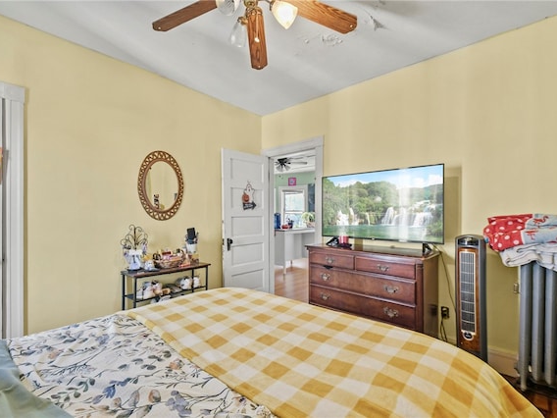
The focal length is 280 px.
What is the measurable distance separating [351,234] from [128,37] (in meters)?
2.71

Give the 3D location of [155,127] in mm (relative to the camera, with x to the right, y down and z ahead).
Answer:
(-1326, -880, 2996)

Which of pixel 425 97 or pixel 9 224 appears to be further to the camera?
pixel 425 97

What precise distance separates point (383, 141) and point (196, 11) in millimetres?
2156

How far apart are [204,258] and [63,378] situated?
247 cm

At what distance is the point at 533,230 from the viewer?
6.23 feet

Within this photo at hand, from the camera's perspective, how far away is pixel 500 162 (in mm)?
2319

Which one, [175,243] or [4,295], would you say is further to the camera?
[175,243]

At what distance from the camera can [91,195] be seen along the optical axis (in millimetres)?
2525

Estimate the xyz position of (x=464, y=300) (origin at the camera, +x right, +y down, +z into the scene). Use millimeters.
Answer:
(1398, 691, 2171)

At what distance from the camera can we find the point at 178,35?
2.26 meters

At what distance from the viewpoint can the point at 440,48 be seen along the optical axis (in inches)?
98.4

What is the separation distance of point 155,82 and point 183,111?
405 millimetres

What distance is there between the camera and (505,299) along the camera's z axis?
2.30 meters

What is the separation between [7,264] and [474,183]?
3776mm

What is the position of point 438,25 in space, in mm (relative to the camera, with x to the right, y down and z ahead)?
(1214, -1397, 2181)

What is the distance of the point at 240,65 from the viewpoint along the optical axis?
2.75m

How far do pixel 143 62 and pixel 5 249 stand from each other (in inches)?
79.4

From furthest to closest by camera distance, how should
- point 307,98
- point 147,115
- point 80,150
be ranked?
1. point 307,98
2. point 147,115
3. point 80,150

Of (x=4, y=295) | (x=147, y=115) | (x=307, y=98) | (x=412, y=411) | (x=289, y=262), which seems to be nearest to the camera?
(x=412, y=411)

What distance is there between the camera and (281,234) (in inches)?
244

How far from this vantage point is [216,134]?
360 cm

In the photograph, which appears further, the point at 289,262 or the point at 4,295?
the point at 289,262
